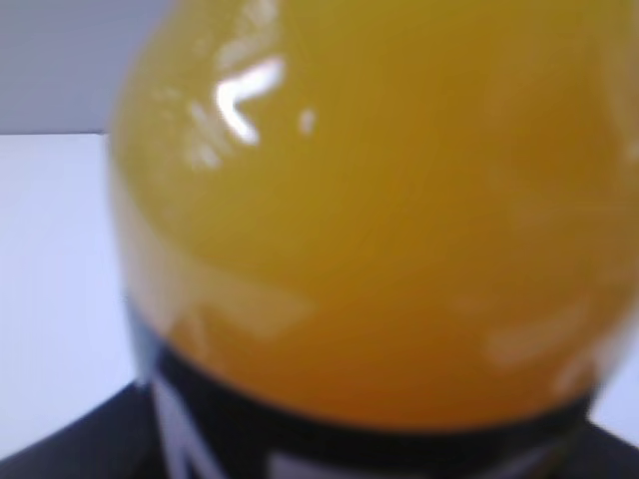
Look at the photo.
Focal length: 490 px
**Question:** Which lies at the greater depth: the spot at pixel (54, 328) or the spot at pixel (5, 23)?
**Answer:** The spot at pixel (5, 23)

**Question:** How much greater is the camera distance to the spot at pixel (35, 99) than to the spot at pixel (68, 248)? In inches, please.
**Answer:** Roughly 3.3 inches

**Question:** Which is farther from the spot the photo was taken from, the spot at pixel (40, 100) or the spot at pixel (70, 448)?
**Answer:** The spot at pixel (40, 100)

